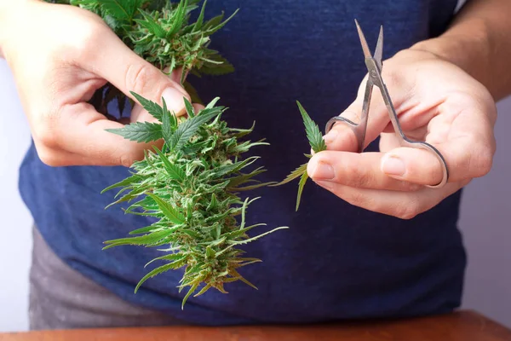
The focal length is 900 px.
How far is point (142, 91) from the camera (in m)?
0.492
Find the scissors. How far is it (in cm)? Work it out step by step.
Location: (392, 112)
Endpoints: (356, 20), (429, 187)
Size in the image = √((429 - 356)² + (187 - 20)²) = 182 px
Physical size ≈ 10.4 cm
Distance = focal length · physical size / size in the image = 900 · 10.4 / 182 = 51.4 cm
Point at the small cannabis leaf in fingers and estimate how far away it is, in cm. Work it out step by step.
Location: (315, 147)
Endpoints: (295, 210), (312, 121)
Size in the image = √((312 - 295)² + (210 - 121)²) = 91 px
Physical size ≈ 4.9 cm
Distance = focal length · physical size / size in the image = 900 · 4.9 / 91 = 48.5 cm
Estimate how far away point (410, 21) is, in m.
0.642
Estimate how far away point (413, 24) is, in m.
0.642
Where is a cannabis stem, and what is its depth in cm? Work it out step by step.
Location: (192, 196)
Endpoints: (187, 102), (204, 291)
Size in the image = √((204 - 187)² + (291 - 102)²) = 190 px
Physical size ≈ 10.1 cm
Distance = focal length · physical size / size in the image = 900 · 10.1 / 190 = 47.8 cm
